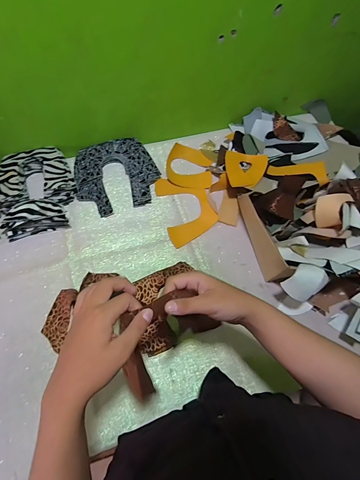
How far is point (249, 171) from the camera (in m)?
0.644
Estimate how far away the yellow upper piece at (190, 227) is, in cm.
66.6
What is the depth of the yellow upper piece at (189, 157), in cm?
71.9
